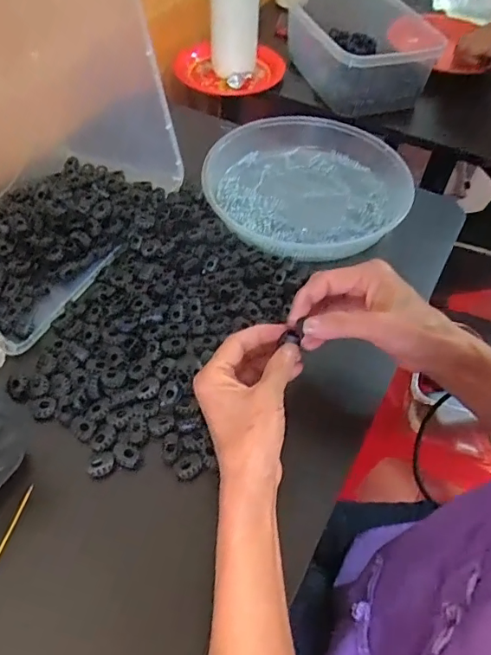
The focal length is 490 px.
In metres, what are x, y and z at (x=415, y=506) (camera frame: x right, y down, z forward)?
(0.190, 0.201, 0.548)

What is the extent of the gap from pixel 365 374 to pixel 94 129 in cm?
41.5

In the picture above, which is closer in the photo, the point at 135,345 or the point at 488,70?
the point at 135,345

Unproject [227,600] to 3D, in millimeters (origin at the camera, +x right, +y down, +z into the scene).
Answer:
(-11, 158, 283)

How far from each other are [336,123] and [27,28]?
365mm

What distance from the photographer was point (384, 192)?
59.8 centimetres

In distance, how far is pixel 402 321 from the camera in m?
0.351

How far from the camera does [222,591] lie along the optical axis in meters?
0.285

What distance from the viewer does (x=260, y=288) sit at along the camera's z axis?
0.490 m

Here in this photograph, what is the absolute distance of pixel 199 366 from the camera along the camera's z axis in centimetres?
43.4

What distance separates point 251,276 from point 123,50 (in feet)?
0.843

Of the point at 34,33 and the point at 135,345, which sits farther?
the point at 34,33

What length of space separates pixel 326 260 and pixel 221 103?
0.362m

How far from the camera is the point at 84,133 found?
1.888 feet

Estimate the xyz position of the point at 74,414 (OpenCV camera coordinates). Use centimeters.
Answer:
(-13.9, 7.0, 39.7)

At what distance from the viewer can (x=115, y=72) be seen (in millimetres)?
510

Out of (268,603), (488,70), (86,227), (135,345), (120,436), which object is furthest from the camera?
(488,70)

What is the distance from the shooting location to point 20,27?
1.678ft

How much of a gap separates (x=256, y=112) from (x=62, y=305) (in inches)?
18.34

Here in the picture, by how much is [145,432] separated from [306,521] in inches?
8.30

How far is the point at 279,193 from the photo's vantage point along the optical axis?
23.26 inches

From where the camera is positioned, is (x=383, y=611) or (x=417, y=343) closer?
(x=417, y=343)

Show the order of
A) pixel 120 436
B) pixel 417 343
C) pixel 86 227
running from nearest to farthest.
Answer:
pixel 417 343 → pixel 120 436 → pixel 86 227
